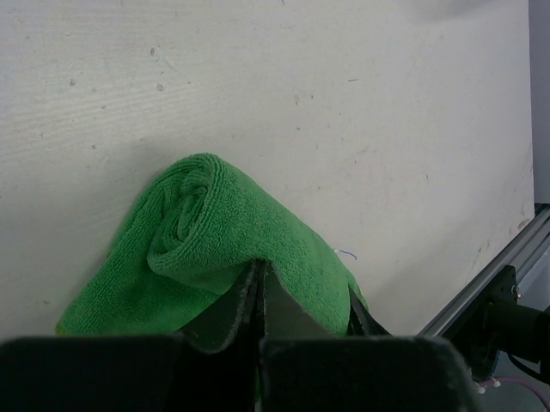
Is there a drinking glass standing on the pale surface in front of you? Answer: No, there isn't.
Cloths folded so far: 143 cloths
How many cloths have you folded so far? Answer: You have folded 143 cloths so far.
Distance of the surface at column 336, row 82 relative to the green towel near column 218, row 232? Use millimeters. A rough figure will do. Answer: 184 millimetres.
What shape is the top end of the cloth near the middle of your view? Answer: A rounded, curled fold
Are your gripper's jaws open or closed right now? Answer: The gripper looks closed, with its dark jaws together.
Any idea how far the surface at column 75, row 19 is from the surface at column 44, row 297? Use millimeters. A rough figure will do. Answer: 134 millimetres.
